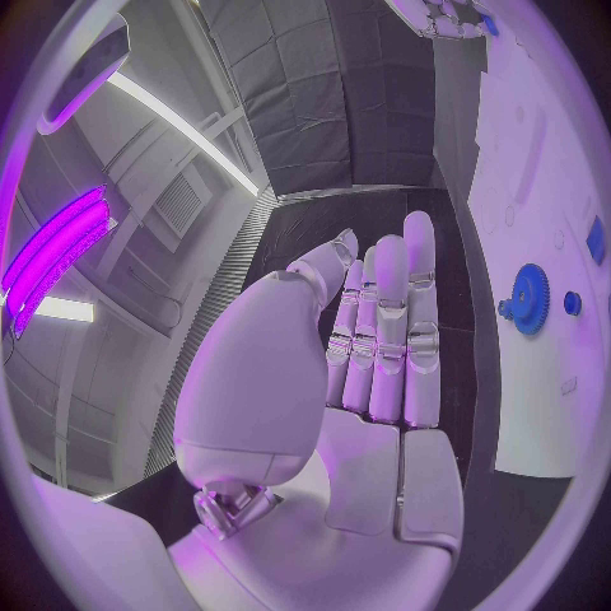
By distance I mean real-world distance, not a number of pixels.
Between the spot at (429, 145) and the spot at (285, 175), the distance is 1028 mm.
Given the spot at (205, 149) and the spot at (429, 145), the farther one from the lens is the spot at (205, 149).
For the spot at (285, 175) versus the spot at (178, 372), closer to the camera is the spot at (178, 372).
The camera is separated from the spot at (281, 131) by 919 mm.
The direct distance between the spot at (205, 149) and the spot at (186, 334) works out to 1215 mm.
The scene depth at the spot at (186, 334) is 1103 mm.
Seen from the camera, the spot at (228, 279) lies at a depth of 1181 mm.
